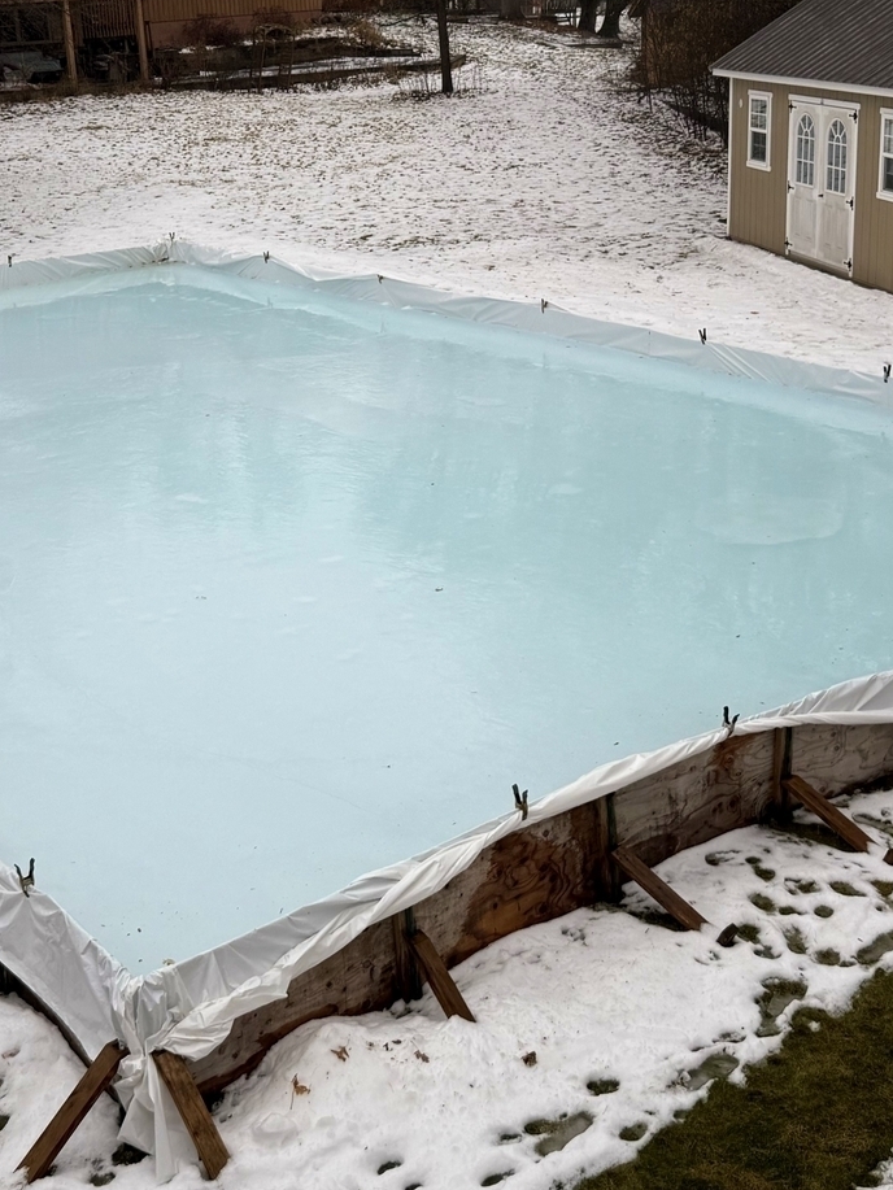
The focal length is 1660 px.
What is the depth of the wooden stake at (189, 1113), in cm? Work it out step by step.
Edge pixels: (162, 1050), (218, 1175)
True size ≈ 41.7 cm
Apparent size = √((218 − 162)² + (1175 − 1050)²) = 137 px
Depth = focal length × true size / apparent size = 1660 × 41.7 / 137 = 505.3 cm
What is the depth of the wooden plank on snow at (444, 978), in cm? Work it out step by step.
Edge pixels: (415, 931), (467, 1021)
True size ≈ 35.6 cm
Apparent size = √((467 − 415)² + (1021 − 931)²) = 104 px
Depth = focal length × true size / apparent size = 1660 × 35.6 / 104 = 568.2 cm
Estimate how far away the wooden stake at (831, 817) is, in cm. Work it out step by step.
Edge pixels: (787, 778), (869, 850)
True size ≈ 44.1 cm
Apparent size = √((869 − 787)² + (850 − 778)²) = 109 px
Depth = focal length × true size / apparent size = 1660 × 44.1 / 109 = 671.6 cm
